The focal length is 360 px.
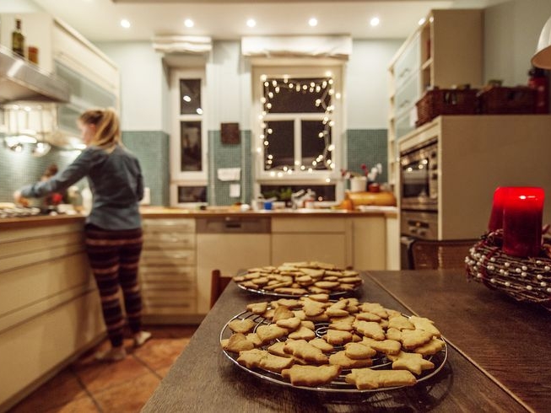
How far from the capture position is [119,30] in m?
3.62

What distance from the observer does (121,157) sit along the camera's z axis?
2.28m

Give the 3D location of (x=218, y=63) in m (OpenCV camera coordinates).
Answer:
(-0.61, -1.53, 3.83)

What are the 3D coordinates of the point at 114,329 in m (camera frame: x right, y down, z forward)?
(-1.07, 0.82, 2.37)

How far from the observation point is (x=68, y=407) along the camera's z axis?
180 cm

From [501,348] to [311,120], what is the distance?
3.74 m

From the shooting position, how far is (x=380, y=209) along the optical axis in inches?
124

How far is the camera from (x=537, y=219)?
70cm

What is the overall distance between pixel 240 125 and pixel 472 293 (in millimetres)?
3315

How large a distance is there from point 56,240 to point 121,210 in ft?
1.34

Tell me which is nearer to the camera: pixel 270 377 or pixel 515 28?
pixel 270 377

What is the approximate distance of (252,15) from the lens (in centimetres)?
340

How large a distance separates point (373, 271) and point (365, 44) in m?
3.48

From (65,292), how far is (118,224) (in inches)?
19.8

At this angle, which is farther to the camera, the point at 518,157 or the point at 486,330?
the point at 518,157

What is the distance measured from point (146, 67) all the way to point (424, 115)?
293 cm

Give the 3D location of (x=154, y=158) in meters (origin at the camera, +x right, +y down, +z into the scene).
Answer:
(-1.29, -0.52, 3.81)

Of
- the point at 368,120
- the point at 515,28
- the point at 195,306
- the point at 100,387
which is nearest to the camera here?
the point at 100,387

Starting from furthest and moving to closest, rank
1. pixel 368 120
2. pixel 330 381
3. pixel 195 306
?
1. pixel 368 120
2. pixel 195 306
3. pixel 330 381

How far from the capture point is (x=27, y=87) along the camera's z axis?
2.17 meters

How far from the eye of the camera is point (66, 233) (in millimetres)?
2164

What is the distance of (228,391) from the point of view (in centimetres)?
40
